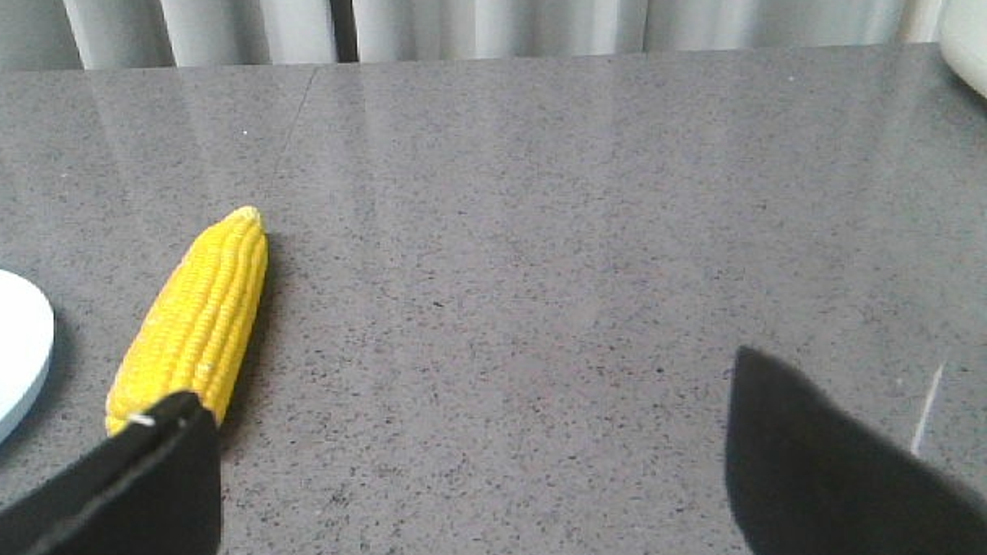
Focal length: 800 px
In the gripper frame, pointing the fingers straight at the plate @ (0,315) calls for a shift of 25.6 cm left and 13.0 cm down.
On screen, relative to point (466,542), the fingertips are higher.
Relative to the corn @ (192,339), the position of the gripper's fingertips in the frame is lower.
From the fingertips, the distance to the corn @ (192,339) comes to 28.1 cm.
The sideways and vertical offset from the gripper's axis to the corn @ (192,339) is 12.8 cm left and 10.8 cm down.
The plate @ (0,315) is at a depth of 43.8 cm.
